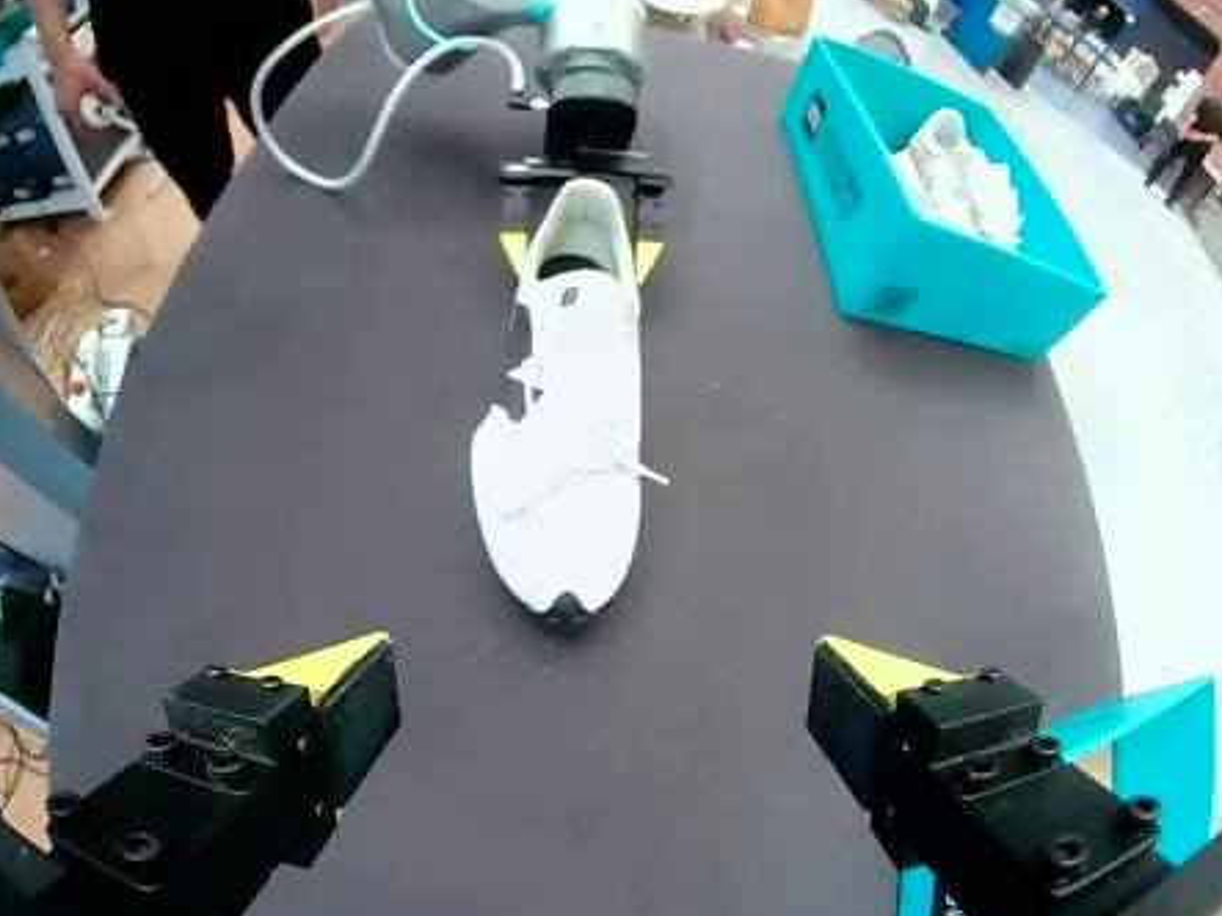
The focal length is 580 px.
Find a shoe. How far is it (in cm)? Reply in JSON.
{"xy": [555, 445], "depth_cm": 33.3}
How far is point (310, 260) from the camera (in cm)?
45.6
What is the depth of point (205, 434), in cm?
36.9
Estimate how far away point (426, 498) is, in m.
0.381
